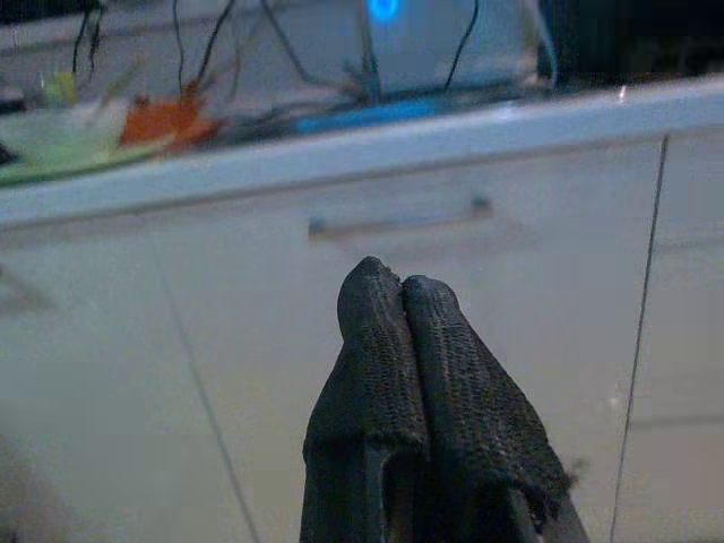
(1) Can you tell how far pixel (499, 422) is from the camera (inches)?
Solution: 2.4 inches
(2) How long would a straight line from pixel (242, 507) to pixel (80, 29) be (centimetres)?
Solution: 89.3 centimetres
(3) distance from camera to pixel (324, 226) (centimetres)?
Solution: 48.0 centimetres
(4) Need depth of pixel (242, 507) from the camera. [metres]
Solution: 0.691 metres
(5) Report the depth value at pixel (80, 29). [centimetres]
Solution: 83.7 centimetres
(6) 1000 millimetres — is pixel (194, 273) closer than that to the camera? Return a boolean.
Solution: true
